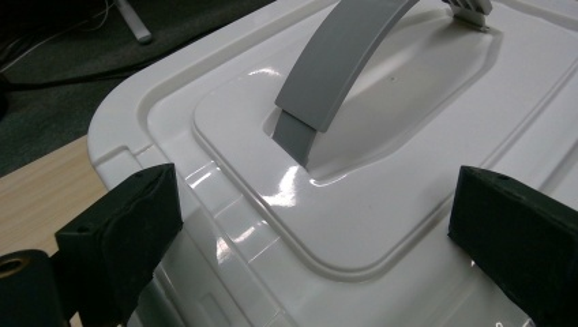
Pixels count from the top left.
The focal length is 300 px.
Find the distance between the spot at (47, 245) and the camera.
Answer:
9.2 in or so.
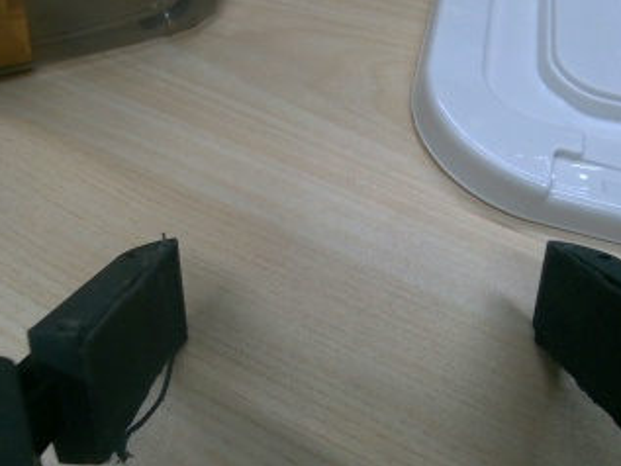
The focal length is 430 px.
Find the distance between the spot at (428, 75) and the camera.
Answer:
4.8 in or so.
